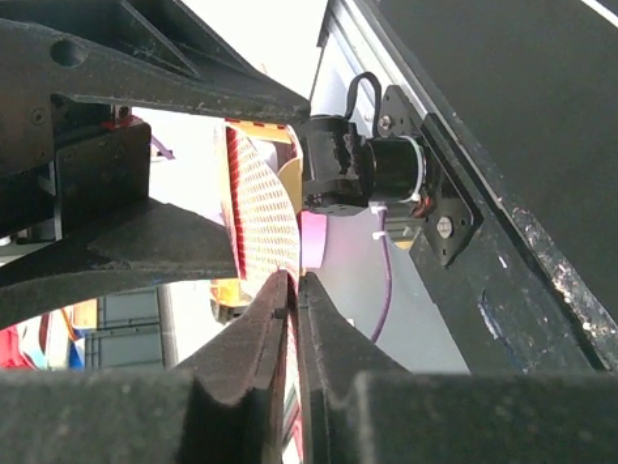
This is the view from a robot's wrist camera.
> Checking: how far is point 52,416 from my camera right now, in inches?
1.3
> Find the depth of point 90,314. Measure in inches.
97.2
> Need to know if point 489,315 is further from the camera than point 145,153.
Yep
